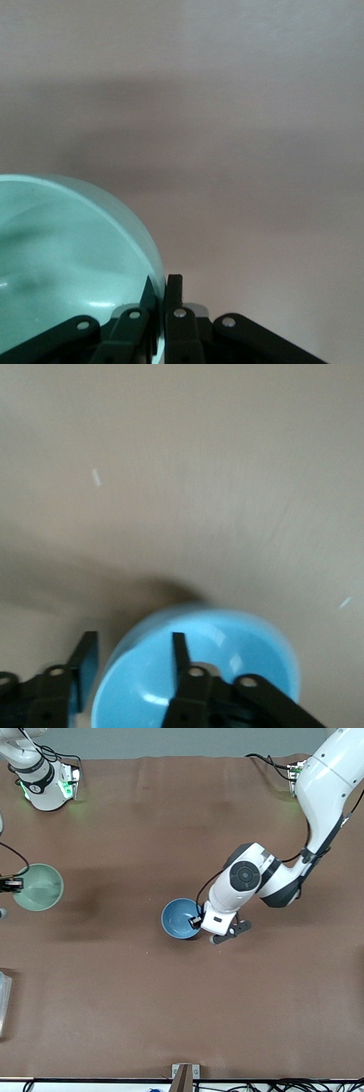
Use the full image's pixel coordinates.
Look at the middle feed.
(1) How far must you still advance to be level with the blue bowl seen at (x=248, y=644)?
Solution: I'd say 2.1 centimeters.
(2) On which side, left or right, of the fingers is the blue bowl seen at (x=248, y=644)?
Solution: Right, that's it.
